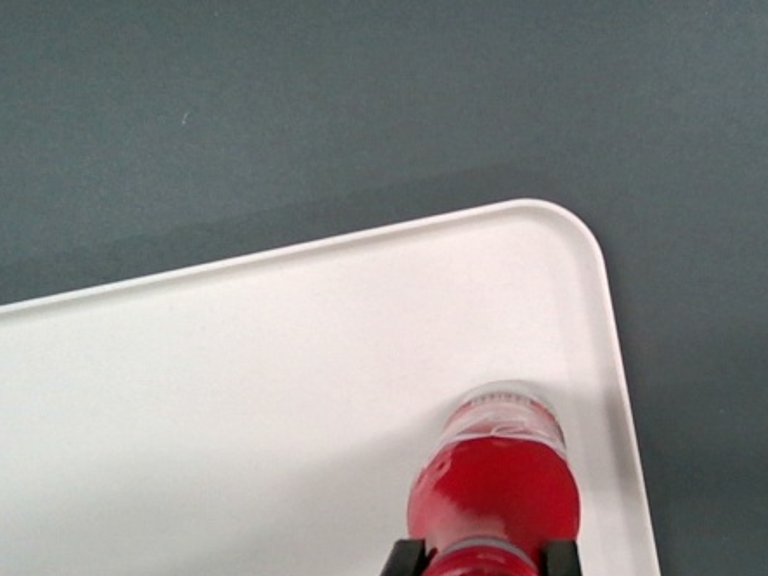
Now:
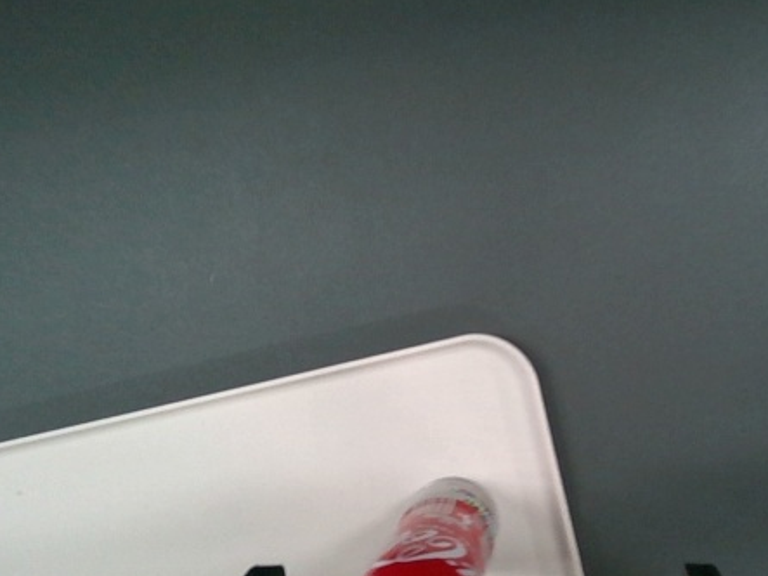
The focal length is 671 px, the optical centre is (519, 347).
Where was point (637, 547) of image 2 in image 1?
[705, 455]
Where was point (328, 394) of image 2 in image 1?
[347, 271]
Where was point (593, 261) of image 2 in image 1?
[671, 116]
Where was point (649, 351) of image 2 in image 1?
[730, 227]
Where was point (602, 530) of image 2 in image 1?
[667, 435]
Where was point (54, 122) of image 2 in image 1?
out of view
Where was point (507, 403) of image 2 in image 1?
[564, 284]
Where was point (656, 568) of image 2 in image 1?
[725, 479]
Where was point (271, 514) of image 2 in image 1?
[275, 416]
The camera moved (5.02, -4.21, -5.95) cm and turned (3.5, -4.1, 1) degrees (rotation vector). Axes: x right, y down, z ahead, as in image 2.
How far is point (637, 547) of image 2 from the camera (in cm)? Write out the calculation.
In image 1: (705, 455)
Lens distortion: small
With the camera's turn undone = (705, 455) rotated by (-3.5, 4.1, -1) degrees = (763, 497)
Disparity in x = 763 - 637 = 126 px
Pixels from centre = 763 - 519 = 244 px
Depth = (focal length * move right - pixels from centre * move ahead) / disparity = (671 * 5.02 - 244 * (-5.95)) / 126 = (3368.42 - (-1451.8)) / 126 = 4820.22 / 126 = 38.3 cm
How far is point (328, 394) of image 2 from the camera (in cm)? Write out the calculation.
In image 1: (347, 271)
Lens distortion: small
With the camera's turn undone = (347, 271) rotated by (-3.5, 4.1, -1) degrees = (397, 316)
Disparity in y = 316 - 394 = -78 px
Pixels from centre = 316 - 347 = -31 px
Depth = (focal length * move down - pixels from centre * move ahead) / disparity = (671 * (-4.21) - (-31) * (-5.95)) / (-78) = (-2824.91 - 184.45) / (-78) = -3009.36 / (-78) = 38.6 cm
